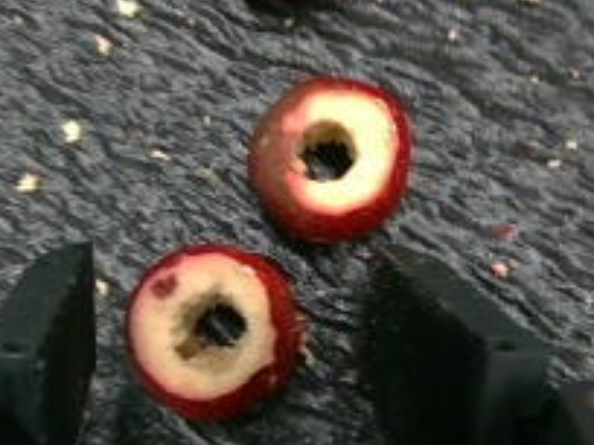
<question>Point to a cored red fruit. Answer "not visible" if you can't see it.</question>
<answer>(211,330)</answer>
